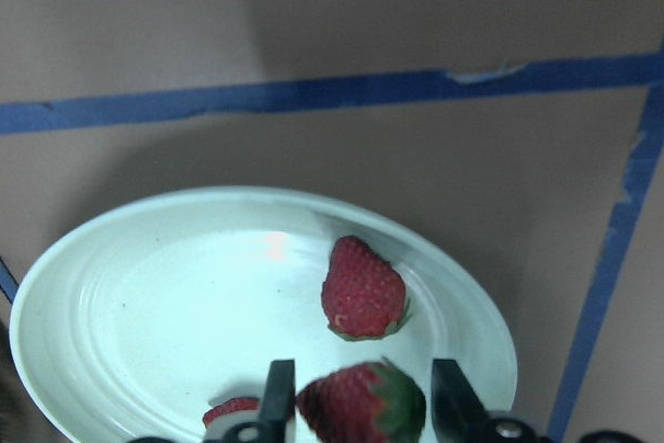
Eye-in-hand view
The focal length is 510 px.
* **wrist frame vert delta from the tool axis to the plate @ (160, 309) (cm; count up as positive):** 1.1
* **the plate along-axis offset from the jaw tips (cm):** 4.4
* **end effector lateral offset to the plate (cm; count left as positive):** 7.8
